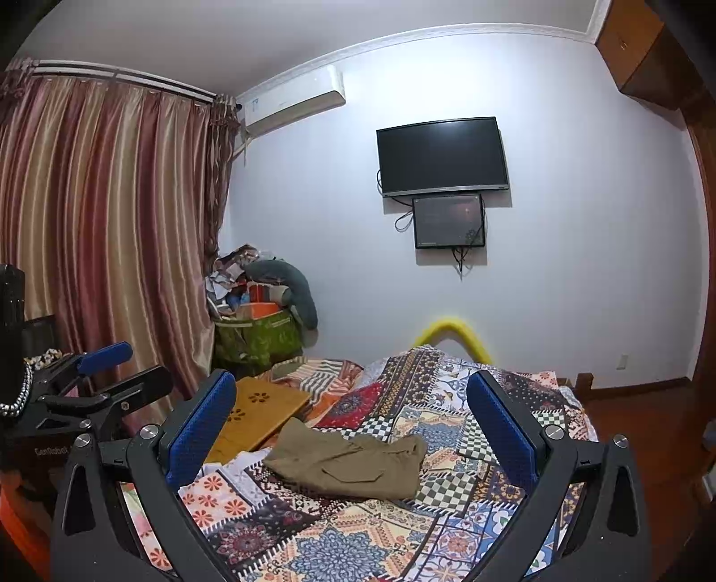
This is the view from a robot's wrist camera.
- How far is the surface at (x=460, y=87) from where the picture was taken in meters?
= 1.24
- how far between the surface at (x=156, y=288) and the surface at (x=355, y=164)
Report lengths in meters.
= 1.49
- Give the depth of the surface at (x=443, y=293) relative to the camera. Report lengths in meters.
= 1.55
- Please give distance of the surface at (x=522, y=210) from the surface at (x=470, y=182). Report lengths in meters.
= 0.34
